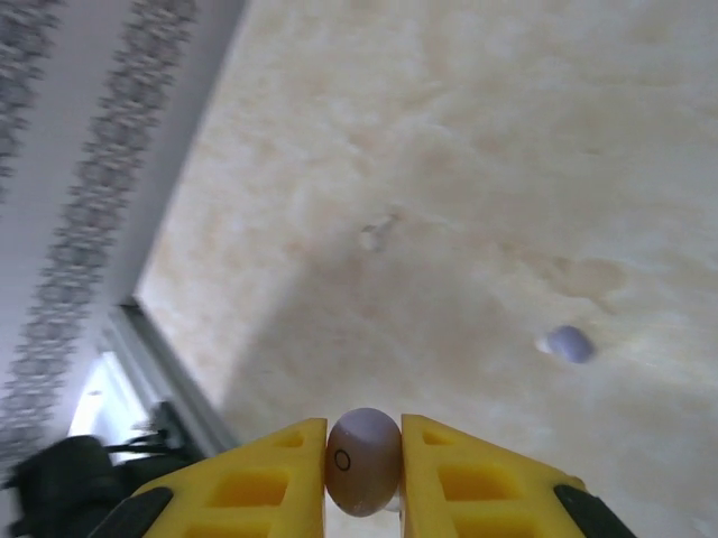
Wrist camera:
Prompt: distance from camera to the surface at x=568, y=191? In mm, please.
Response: 266 millimetres

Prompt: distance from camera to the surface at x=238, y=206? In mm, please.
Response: 495 millimetres

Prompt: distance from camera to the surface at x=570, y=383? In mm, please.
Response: 249 millimetres

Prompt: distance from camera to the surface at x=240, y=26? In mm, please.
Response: 558 millimetres

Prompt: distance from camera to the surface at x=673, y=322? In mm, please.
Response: 222 millimetres

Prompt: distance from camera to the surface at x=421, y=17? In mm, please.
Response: 364 millimetres

